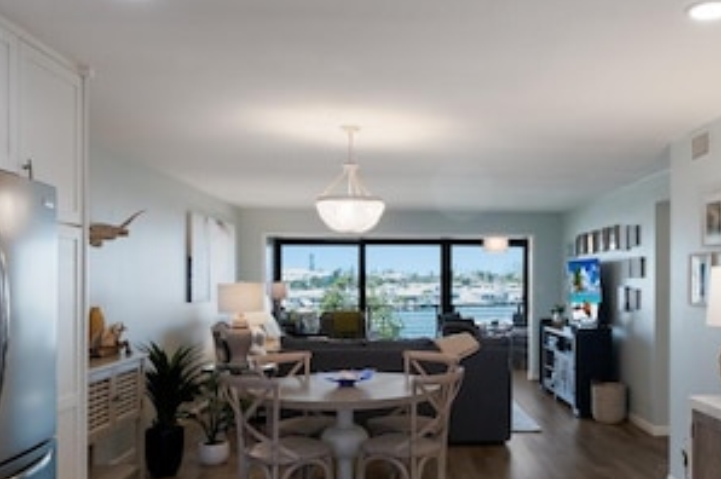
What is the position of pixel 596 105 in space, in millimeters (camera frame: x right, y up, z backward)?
(1297, 733, -3867)

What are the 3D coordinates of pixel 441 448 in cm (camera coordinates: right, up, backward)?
(50, -127, -431)

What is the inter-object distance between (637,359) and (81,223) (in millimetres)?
5335

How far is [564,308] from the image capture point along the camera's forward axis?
31.9ft

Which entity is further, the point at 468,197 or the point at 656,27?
the point at 468,197

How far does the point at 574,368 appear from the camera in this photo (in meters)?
7.56

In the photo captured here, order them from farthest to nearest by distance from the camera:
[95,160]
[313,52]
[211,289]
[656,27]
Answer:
[211,289]
[95,160]
[313,52]
[656,27]

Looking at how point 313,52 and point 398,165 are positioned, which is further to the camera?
point 398,165

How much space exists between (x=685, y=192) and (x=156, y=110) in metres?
3.26

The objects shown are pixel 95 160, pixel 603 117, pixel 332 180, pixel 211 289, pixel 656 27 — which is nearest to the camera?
pixel 656 27

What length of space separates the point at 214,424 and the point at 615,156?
3.83 metres

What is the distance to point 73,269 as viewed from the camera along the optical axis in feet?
11.6

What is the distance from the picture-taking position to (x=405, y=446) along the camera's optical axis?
4.24 meters

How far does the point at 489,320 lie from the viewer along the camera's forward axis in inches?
433

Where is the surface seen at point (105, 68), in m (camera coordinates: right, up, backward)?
(-1.13, 0.77, -3.71)

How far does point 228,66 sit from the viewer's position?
3.54m

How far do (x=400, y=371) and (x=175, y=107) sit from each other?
2.71m

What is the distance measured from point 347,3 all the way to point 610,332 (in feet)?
19.4

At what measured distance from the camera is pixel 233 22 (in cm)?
296

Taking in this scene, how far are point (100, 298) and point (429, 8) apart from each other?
3689mm

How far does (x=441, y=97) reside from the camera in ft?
12.7

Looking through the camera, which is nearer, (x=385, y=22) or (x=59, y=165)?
(x=385, y=22)

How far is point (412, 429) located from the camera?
4.23 metres
